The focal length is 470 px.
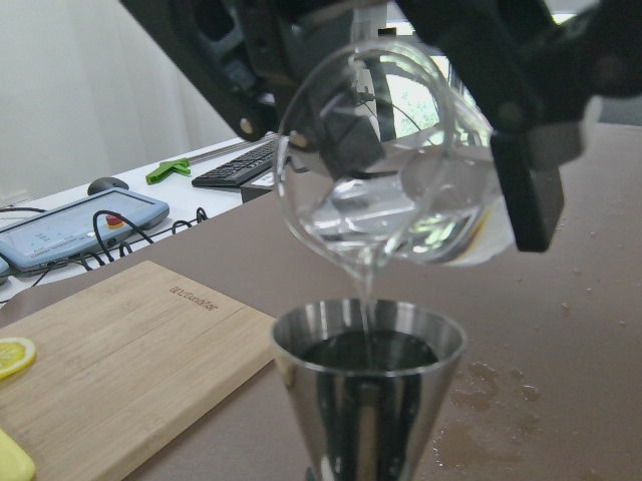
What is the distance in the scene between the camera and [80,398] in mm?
359

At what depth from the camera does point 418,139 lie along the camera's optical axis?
148mm

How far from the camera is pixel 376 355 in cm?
13.1

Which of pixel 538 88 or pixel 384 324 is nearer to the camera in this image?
pixel 538 88

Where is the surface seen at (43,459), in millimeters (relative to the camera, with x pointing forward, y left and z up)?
(310, 186, -145)

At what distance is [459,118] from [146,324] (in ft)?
1.257

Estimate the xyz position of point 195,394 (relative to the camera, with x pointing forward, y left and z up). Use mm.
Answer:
(357, 97, -116)

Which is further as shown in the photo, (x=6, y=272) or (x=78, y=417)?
(x=6, y=272)

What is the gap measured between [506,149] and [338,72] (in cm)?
5.9

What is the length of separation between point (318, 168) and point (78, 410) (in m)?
0.305

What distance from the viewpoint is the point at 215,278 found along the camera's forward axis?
0.548m

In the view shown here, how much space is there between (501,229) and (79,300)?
17.79 inches

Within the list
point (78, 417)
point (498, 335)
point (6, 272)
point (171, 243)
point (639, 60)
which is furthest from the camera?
point (6, 272)

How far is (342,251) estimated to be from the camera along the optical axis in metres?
0.163

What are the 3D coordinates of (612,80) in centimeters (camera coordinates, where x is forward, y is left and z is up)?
(8.6, -5.4, 3.0)

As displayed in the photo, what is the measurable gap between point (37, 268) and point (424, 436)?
0.831 metres

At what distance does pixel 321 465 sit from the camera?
0.408 ft

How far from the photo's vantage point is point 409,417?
112mm

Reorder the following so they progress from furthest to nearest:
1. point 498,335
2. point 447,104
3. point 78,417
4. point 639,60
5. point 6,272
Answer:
point 6,272 → point 498,335 → point 78,417 → point 447,104 → point 639,60

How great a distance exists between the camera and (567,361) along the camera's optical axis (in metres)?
0.389

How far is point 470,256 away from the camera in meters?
0.199

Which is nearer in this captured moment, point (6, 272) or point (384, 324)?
point (384, 324)

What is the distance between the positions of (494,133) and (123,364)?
0.375m
